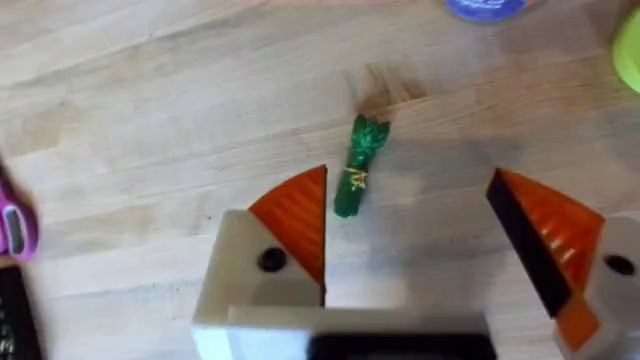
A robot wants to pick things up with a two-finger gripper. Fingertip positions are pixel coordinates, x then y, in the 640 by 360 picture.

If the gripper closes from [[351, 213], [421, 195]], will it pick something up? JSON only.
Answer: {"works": false, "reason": "finger_hits_object"}

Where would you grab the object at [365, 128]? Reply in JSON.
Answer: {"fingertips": [[336, 164], [379, 174]]}

